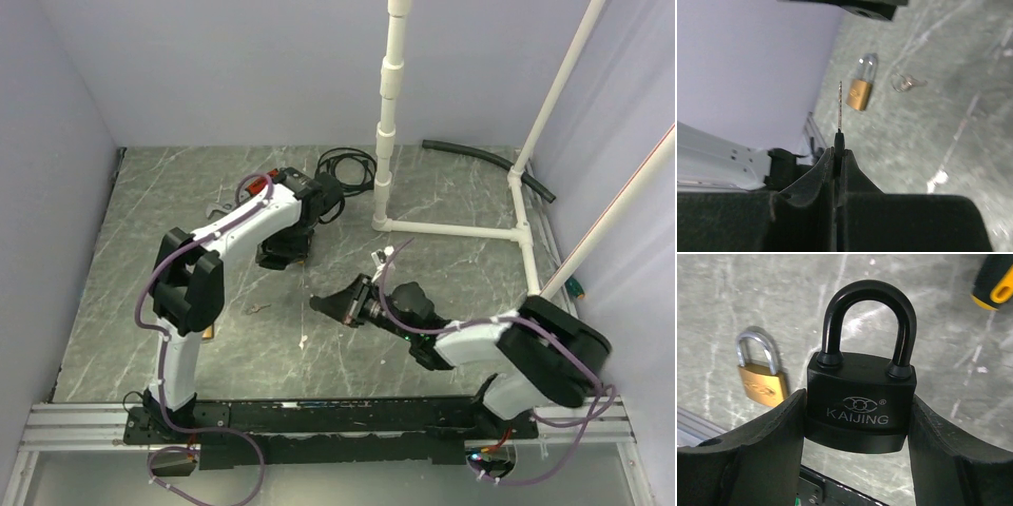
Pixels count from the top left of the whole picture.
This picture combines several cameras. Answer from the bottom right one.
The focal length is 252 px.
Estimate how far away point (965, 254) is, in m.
0.176
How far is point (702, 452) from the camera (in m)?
0.052
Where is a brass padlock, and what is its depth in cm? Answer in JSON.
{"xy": [762, 379], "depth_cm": 30.7}
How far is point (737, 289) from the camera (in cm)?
27.4
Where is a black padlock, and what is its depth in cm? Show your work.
Location: (860, 383)
Edge pixels: (858, 452), (866, 280)
Size in pixels = sqrt((866 - 858)^2 + (452 - 280)^2) = 172 px
Real size: about 8.6 cm
Distance from the camera = focal length * real size / size in pixels = 252 * 8.6 / 172 = 12.6 cm
